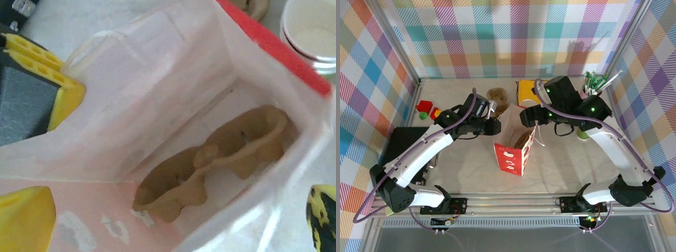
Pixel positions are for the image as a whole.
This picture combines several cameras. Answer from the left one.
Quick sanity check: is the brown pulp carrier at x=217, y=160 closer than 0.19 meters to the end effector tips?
no

